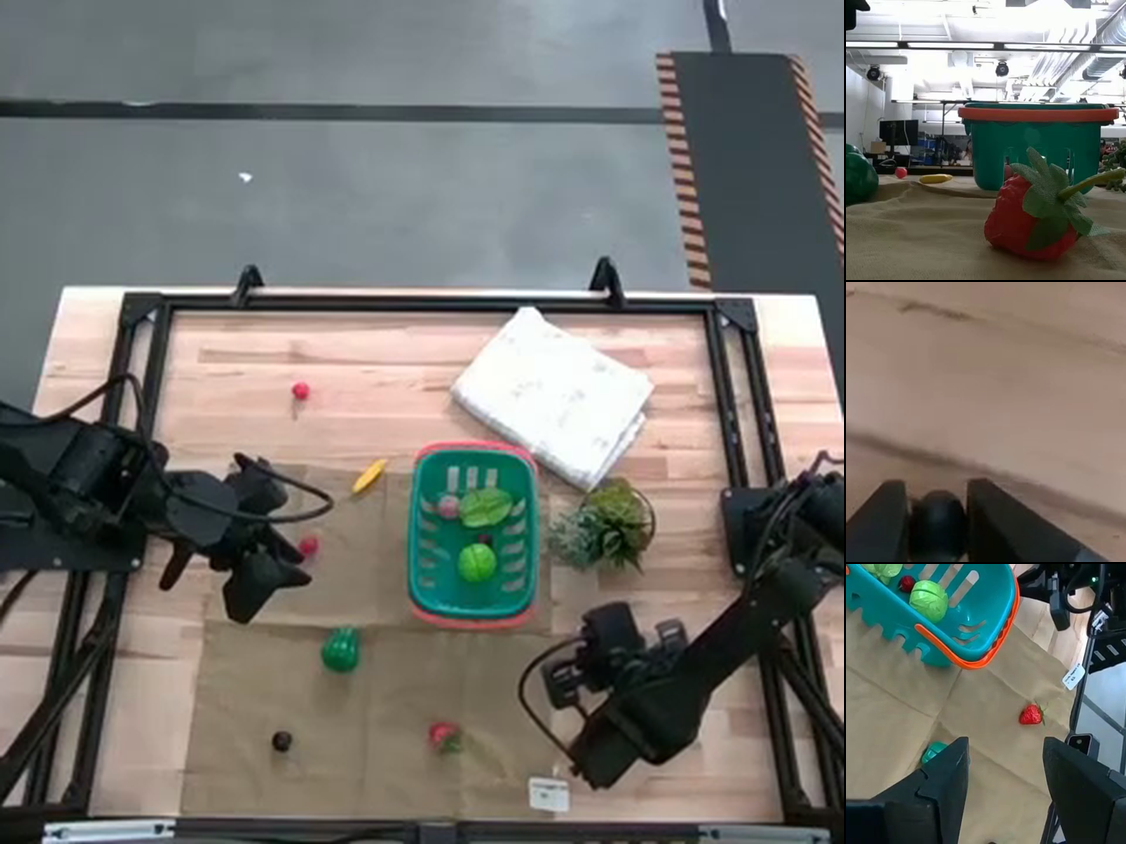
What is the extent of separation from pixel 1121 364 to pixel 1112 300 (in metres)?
0.016

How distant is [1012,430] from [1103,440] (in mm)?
21

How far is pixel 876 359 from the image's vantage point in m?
0.124

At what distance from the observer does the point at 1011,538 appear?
80mm

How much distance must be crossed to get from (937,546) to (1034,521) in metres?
0.029

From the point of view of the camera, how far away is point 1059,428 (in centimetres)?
13.0

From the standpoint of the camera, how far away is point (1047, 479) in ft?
0.417

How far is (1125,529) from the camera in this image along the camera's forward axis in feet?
0.420

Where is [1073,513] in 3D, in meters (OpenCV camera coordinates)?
(0.019, 0.020, 0.126)

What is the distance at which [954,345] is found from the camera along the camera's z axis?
127 millimetres

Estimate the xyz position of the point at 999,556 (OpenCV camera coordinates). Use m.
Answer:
(0.002, 0.020, 0.081)

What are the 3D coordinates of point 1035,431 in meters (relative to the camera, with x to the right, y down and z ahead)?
(0.011, 0.002, 0.130)

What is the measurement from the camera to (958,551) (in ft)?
0.367

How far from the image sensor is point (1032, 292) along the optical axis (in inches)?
5.19

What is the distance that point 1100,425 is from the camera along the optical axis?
0.131 m
